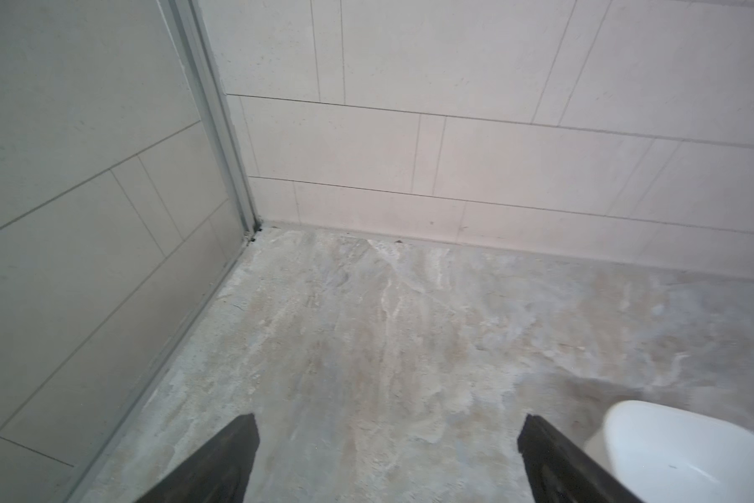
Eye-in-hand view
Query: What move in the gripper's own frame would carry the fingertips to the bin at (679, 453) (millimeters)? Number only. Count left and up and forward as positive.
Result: [-271, -186, +95]
